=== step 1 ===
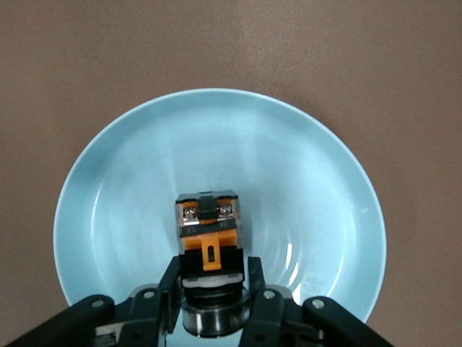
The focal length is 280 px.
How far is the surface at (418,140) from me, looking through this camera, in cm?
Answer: 16.0
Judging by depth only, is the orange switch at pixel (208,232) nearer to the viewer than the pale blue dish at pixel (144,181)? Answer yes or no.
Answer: Yes
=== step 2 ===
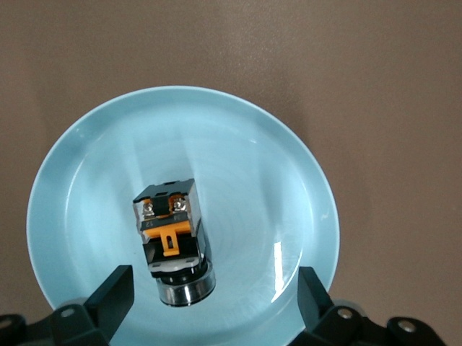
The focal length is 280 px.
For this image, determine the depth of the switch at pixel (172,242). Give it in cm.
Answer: 15.0
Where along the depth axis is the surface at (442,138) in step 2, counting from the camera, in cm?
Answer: 17.5
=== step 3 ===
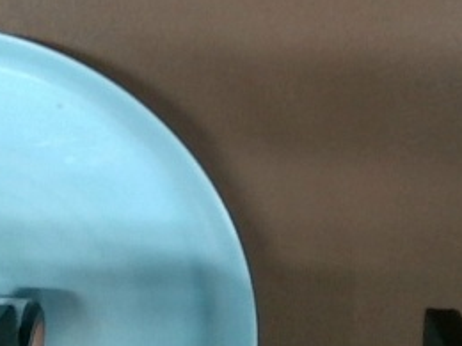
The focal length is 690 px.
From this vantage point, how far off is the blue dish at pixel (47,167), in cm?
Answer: 21.2
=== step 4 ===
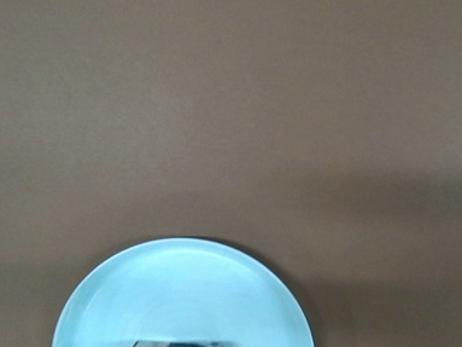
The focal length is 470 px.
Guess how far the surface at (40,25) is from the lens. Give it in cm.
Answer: 34.1
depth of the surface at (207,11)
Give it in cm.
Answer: 33.0
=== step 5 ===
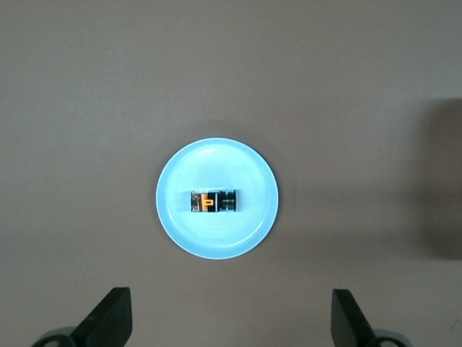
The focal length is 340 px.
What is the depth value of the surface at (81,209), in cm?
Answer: 55.2
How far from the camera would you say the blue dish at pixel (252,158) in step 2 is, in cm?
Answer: 17.3
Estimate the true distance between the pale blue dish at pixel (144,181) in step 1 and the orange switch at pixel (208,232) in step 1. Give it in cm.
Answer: 5.9
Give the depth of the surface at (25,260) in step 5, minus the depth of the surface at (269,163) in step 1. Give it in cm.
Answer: 40.1
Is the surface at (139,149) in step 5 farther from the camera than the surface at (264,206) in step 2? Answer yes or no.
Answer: Yes
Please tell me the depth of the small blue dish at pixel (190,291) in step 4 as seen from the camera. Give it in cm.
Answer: 33.5
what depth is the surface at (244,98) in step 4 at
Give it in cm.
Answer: 33.0
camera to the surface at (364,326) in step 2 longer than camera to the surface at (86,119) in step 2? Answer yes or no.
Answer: No
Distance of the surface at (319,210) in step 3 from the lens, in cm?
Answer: 22.1
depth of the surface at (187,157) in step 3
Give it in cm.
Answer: 20.0
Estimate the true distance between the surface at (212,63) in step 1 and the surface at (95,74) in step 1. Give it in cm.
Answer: 6.7
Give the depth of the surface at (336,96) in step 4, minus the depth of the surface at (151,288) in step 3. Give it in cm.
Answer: 10.3
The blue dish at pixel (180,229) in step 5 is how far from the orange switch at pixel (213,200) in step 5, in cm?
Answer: 8.3
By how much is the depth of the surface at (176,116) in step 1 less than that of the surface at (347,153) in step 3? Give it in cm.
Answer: 6.2
